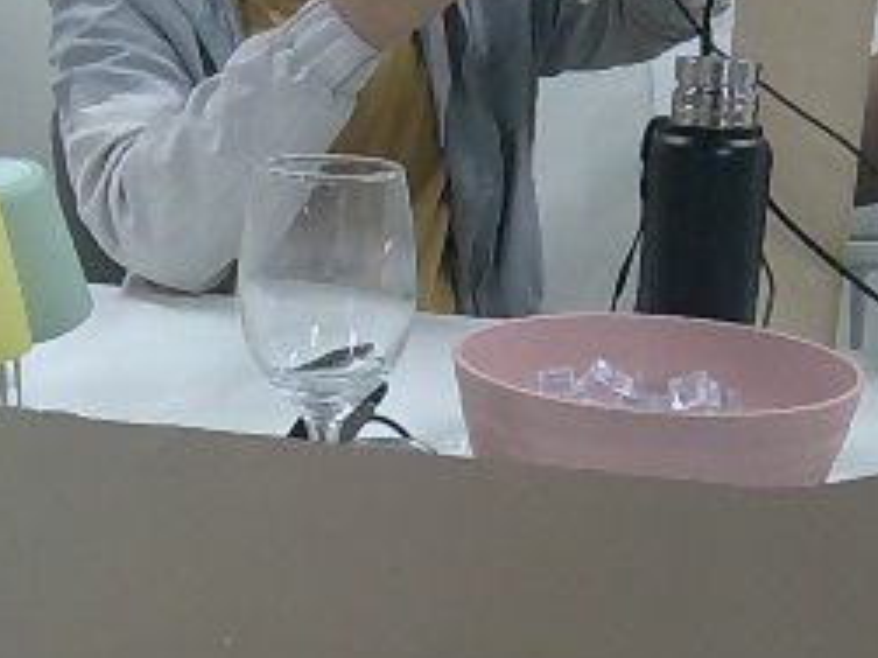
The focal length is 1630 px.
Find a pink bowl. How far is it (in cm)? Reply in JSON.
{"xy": [536, 425], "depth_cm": 71.5}
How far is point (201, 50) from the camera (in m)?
1.38
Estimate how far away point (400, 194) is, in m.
0.67
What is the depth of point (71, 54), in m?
1.38
